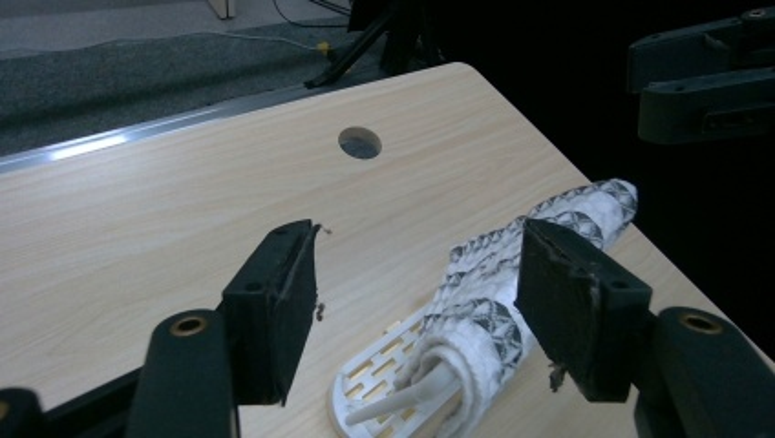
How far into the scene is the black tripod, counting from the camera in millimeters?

The camera is 1351 millimetres from the black tripod.

